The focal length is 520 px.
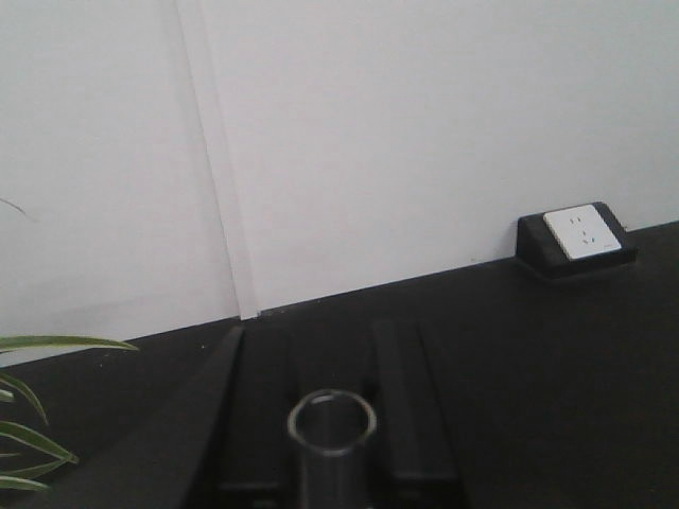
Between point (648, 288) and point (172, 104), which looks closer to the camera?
point (172, 104)

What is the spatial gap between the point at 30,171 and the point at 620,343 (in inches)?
29.08

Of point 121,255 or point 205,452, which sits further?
point 121,255

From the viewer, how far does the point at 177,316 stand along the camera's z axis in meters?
0.754

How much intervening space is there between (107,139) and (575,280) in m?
0.671

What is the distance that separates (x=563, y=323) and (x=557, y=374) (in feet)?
0.344

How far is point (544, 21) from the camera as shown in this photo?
72.1 centimetres

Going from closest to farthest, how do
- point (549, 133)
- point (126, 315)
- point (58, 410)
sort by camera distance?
point (58, 410) → point (126, 315) → point (549, 133)

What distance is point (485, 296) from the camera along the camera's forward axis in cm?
76.0

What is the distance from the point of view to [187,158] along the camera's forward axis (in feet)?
2.200

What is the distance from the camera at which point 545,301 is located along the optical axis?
2.406 ft

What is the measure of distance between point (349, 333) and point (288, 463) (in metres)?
0.638

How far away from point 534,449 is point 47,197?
0.615m

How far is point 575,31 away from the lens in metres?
0.737

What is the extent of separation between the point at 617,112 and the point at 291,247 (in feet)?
1.762

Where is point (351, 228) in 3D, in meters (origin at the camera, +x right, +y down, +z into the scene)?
(0.033, -0.007, 0.768)

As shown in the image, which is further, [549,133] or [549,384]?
[549,133]

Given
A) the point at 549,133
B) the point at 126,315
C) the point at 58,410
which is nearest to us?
the point at 58,410

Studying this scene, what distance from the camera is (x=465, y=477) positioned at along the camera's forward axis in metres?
0.072

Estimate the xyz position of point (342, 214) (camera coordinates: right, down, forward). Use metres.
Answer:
(0.018, -0.027, 0.756)

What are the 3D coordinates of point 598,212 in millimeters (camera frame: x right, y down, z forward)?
(421, -33, 826)

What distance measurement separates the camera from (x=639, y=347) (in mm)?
628

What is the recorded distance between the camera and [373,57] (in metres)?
0.682
